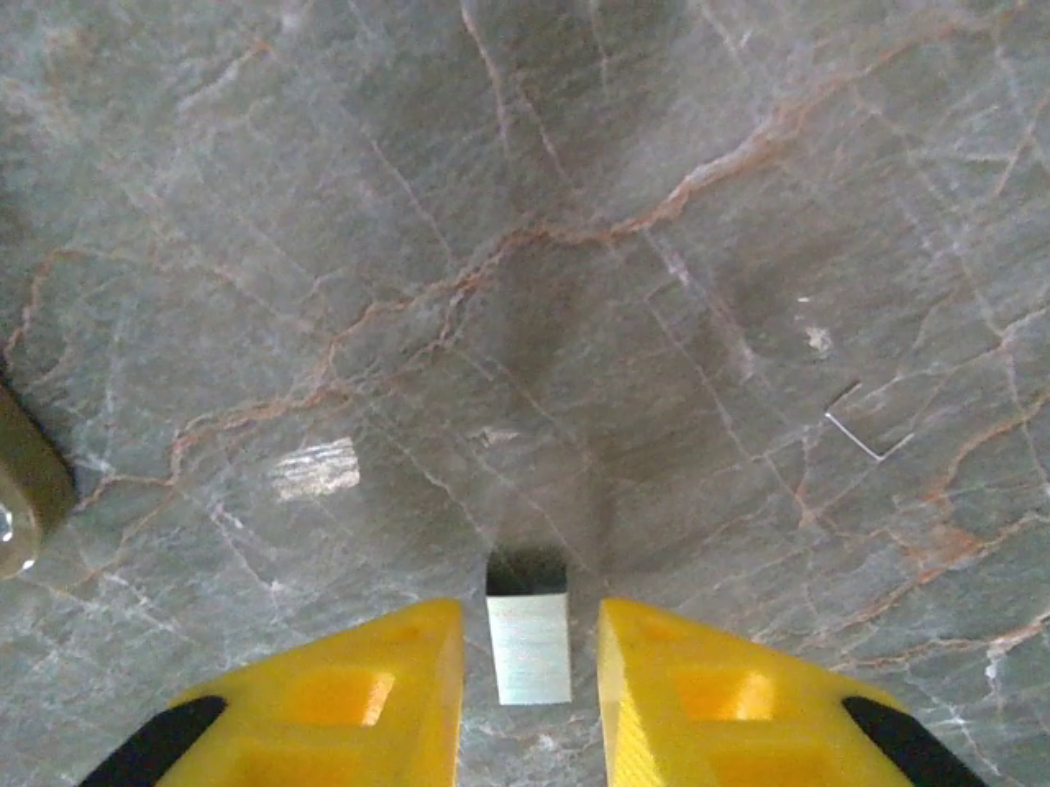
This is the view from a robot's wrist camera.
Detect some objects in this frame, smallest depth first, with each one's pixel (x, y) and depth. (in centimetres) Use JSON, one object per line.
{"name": "brass metal cylinder", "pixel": [36, 491], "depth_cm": 8.4}
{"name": "silver metal block", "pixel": [527, 607], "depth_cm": 9.6}

